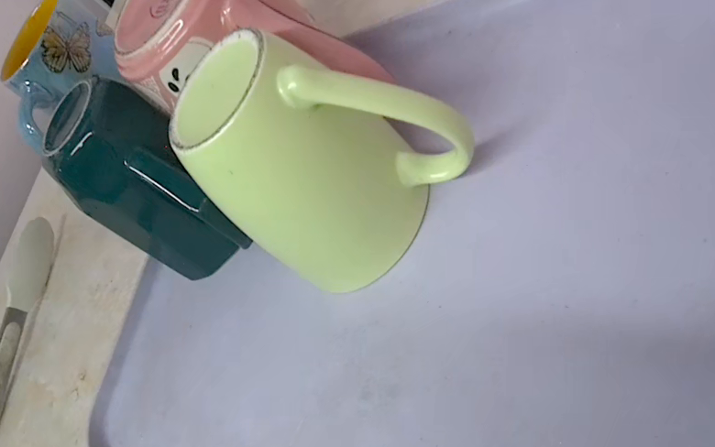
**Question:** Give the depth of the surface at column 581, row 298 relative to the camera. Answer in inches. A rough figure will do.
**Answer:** About 9 in

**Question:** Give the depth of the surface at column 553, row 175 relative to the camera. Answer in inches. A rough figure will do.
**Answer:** About 11 in

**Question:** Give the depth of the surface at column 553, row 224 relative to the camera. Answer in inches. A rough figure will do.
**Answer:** About 10 in

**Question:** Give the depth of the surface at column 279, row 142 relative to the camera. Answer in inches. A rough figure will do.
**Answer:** About 10 in

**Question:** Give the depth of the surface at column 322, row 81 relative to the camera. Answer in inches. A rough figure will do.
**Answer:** About 10 in

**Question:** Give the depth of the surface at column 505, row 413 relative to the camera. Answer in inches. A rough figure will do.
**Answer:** About 9 in

